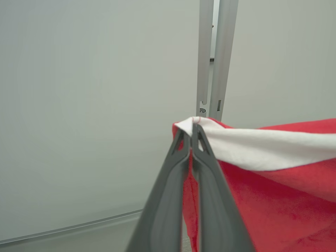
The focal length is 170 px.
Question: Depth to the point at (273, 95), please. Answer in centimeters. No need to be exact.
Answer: 48 centimeters.

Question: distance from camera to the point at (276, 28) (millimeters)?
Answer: 373 millimeters.

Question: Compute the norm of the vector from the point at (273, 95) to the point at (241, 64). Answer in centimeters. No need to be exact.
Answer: 16 centimeters.

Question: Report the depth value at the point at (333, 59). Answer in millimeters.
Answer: 440 millimeters.

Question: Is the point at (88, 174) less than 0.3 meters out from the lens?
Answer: No.

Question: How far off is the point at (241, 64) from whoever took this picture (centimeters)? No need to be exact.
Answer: 41 centimeters.

